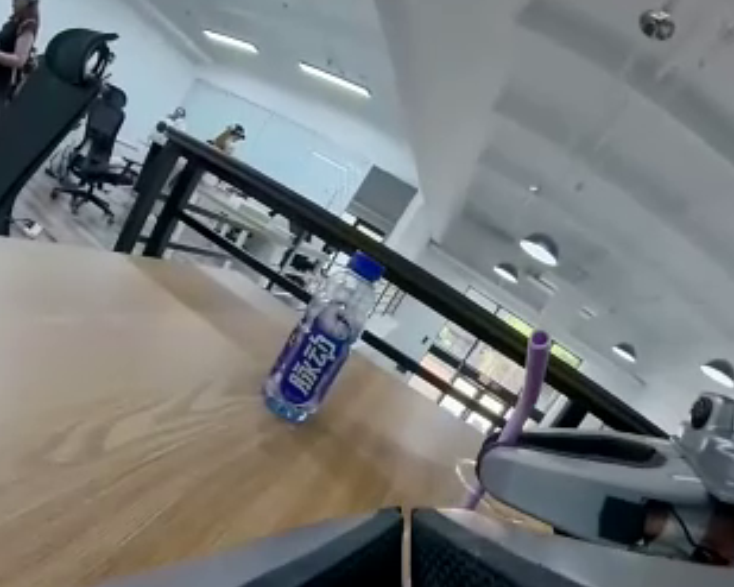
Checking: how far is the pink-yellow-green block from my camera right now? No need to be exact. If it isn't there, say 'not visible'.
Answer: not visible
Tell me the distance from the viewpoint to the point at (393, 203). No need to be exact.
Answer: 5572 mm
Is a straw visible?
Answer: Yes
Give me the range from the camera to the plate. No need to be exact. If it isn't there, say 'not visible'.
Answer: not visible
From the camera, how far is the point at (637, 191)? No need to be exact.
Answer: 3876 mm
